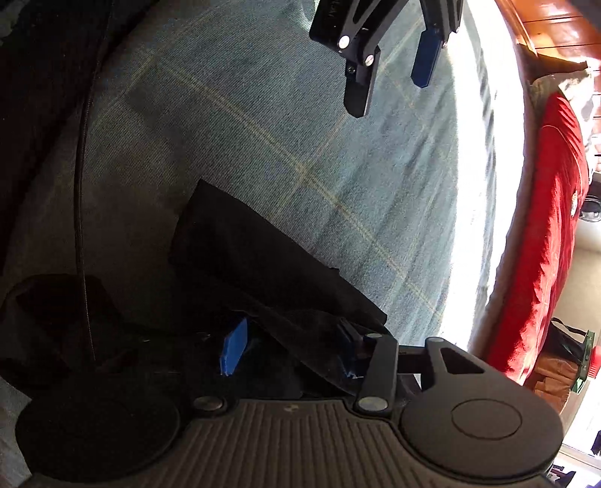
Prompt: Which sits further from the lens, the point at [418, 143] or the point at [145, 351]?
Response: The point at [418, 143].

Prompt: Say whether the point at [197, 109] sits closer to the lens than the point at [389, 71] does.
Response: Yes.

Prompt: I'd like to know the distance between the point at [389, 71] and the point at [418, 143].
Response: 0.087 m.

Prompt: What's the distance to the point at [527, 285] from the camera position?
Response: 0.485 m.

